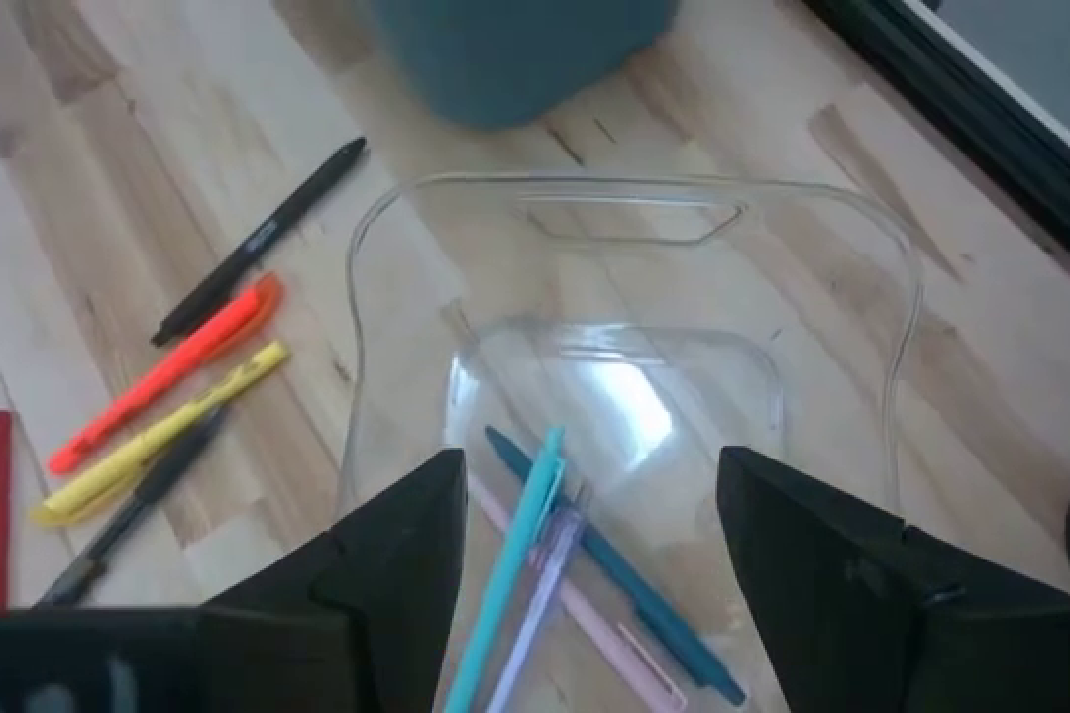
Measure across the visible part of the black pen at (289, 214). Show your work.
True span ~ 14.4 cm
Opposite edges: (158, 346), (363, 141)
Span in the image = sqrt((363 - 158)**2 + (346 - 141)**2) = 290 px
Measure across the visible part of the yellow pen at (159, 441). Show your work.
True span ~ 13.4 cm
Opposite edges: (44, 524), (286, 351)
Span in the image = sqrt((286 - 44)**2 + (524 - 351)**2) = 297 px
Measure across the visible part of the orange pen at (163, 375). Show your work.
True span ~ 13.6 cm
Opposite edges: (48, 464), (281, 286)
Span in the image = sqrt((281 - 48)**2 + (464 - 286)**2) = 293 px
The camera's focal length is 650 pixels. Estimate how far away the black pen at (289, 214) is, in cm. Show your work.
Depth = focal length * true span / span in the image = 650 * 14.4 / 290 = 32.3 cm
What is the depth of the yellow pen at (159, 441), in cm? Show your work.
Depth = focal length * true span / span in the image = 650 * 13.4 / 297 = 29.3 cm
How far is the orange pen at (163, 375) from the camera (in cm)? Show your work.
Depth = focal length * true span / span in the image = 650 * 13.6 / 293 = 30.2 cm
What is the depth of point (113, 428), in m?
0.303
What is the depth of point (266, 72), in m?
0.355
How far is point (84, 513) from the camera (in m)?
0.294
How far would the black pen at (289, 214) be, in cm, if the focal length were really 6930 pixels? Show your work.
Depth = focal length * true span / span in the image = 6930 * 14.4 / 290 = 344.1 cm
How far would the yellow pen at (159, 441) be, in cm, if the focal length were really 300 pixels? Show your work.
Depth = focal length * true span / span in the image = 300 * 13.4 / 297 = 13.5 cm
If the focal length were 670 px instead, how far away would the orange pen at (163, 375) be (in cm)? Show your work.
Depth = focal length * true span / span in the image = 670 * 13.6 / 293 = 31.1 cm
